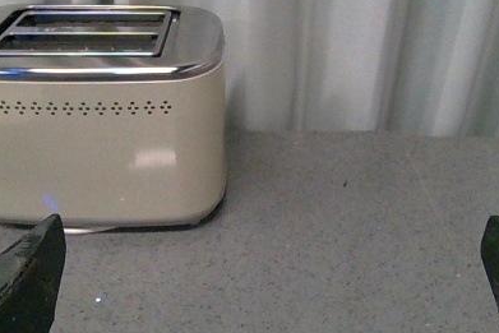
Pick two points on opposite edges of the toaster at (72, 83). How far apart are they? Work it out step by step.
True size ~ 21.8 cm
Edges: (72, 5), (72, 226)
Apparent size = 226 - 5 = 221 px
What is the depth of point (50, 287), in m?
0.091
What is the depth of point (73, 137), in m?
0.432
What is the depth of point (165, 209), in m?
0.477
